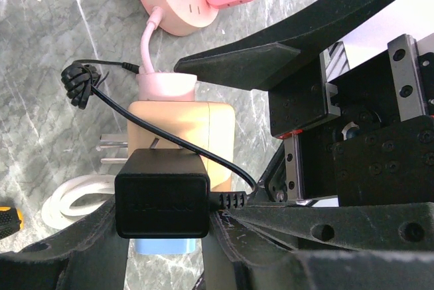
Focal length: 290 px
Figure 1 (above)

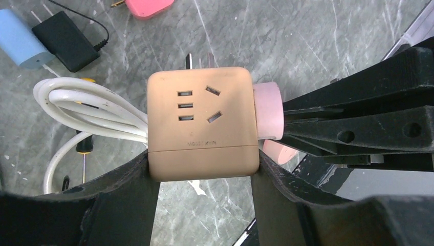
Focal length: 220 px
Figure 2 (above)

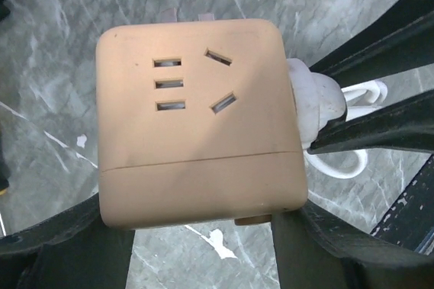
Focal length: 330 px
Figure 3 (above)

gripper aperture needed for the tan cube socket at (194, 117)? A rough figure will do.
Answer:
54 millimeters.
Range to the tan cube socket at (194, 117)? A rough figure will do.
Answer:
88 millimeters.
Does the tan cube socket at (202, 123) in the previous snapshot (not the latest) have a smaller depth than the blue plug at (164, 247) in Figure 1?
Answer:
Yes.
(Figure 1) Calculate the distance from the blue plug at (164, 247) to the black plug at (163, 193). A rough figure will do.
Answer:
70 millimeters.
